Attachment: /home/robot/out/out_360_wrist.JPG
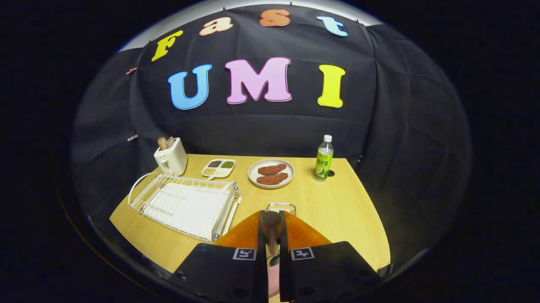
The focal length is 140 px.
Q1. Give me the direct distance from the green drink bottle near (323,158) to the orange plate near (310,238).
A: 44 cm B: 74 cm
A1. A

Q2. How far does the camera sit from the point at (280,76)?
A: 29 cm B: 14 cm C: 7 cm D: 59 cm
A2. D

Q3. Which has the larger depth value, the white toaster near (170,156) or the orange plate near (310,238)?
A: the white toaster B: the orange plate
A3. A

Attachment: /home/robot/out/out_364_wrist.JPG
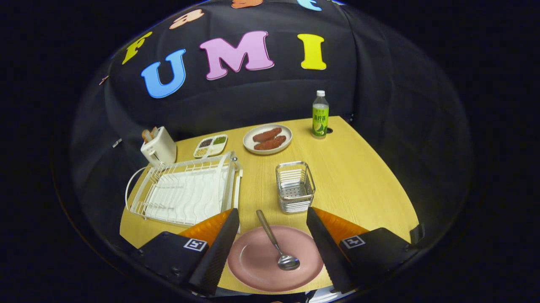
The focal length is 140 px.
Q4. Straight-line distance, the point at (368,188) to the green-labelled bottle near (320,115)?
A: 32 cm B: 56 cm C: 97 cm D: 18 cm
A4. A

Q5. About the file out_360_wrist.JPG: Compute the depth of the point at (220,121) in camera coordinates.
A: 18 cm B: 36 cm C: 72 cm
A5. C

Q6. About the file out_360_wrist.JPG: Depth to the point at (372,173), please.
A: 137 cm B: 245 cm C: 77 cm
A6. C

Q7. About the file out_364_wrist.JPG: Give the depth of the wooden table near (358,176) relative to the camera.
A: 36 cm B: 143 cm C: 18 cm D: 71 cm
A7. A

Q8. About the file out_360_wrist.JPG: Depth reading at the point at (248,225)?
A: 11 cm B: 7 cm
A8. A

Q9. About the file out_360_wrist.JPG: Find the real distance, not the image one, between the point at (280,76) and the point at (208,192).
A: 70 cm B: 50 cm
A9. A

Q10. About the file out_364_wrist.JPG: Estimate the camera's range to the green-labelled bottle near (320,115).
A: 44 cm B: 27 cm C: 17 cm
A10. A

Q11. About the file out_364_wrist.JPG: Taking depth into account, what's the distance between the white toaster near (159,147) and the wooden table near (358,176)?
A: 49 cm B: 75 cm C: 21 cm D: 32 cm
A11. B

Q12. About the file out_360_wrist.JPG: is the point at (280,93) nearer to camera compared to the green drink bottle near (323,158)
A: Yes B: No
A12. B

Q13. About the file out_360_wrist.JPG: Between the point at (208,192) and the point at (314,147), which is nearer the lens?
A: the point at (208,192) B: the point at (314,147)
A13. A

